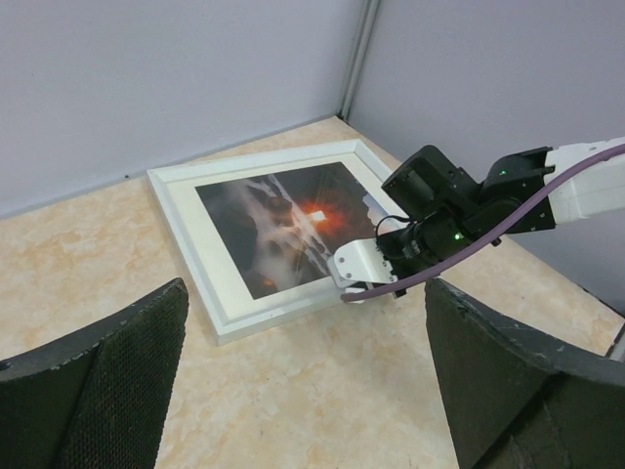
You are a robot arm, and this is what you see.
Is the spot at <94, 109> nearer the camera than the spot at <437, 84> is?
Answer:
yes
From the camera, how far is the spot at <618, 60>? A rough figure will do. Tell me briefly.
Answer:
In camera coordinates, the spot at <618, 60> has a depth of 638 mm.
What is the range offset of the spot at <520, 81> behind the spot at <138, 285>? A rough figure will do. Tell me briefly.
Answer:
The difference in camera distance, the spot at <520, 81> minus the spot at <138, 285>, is 180 mm.
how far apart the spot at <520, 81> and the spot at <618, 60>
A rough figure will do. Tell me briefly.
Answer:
distance from the spot at <520, 81> to the spot at <618, 60> is roughly 146 mm
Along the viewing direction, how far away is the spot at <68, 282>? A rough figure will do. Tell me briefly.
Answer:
The spot at <68, 282> sits 551 mm from the camera.
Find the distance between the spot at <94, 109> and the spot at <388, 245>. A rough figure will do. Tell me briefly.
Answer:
The distance of the spot at <94, 109> from the spot at <388, 245> is about 484 mm.
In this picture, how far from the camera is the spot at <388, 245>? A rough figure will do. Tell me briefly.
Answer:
Looking through the camera, the spot at <388, 245> is about 493 mm away.
